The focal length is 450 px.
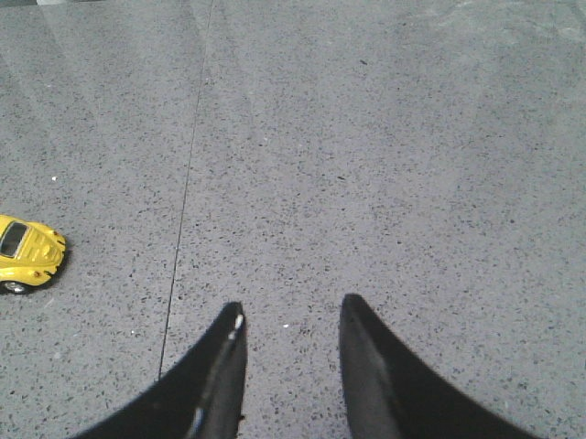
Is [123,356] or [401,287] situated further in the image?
[401,287]

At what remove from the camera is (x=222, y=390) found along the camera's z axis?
0.08 metres

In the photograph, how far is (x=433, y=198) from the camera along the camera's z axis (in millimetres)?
338

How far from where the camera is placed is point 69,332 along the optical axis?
0.912 ft

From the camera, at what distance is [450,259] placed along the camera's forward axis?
301mm

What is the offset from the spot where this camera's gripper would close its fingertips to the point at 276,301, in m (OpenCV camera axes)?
(-0.011, 0.027, 0.169)

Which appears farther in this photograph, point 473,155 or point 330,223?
point 473,155

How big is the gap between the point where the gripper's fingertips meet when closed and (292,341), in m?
0.16

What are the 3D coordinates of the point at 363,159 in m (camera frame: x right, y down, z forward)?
(0.061, -0.041, 0.371)

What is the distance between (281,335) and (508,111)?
0.952 feet

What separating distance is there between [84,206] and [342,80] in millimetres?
266

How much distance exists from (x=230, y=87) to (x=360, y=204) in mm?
199

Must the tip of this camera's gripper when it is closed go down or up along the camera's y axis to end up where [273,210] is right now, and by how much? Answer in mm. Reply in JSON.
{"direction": "up", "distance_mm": 31}

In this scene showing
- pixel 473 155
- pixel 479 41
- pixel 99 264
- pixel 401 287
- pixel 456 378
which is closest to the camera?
pixel 456 378

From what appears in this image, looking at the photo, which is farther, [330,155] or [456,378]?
[330,155]

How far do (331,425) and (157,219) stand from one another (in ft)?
0.62

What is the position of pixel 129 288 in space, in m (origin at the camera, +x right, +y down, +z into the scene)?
(-0.105, 0.052, 0.297)

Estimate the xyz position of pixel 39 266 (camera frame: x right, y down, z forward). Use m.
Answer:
(-0.161, 0.037, 0.294)

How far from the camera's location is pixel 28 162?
387 mm

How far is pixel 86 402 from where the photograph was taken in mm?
249

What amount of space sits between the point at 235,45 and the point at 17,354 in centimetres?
37.2

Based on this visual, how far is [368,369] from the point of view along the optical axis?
3.24 inches

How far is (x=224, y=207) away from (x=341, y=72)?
0.21m

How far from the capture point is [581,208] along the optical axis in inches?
12.79

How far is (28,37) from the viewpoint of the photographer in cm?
54.0

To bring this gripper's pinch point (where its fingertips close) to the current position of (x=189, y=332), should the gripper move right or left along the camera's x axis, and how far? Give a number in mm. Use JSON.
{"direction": "left", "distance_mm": 64}

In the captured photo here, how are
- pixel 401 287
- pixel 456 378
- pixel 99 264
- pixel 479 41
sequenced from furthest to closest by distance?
pixel 479 41 > pixel 99 264 > pixel 401 287 > pixel 456 378
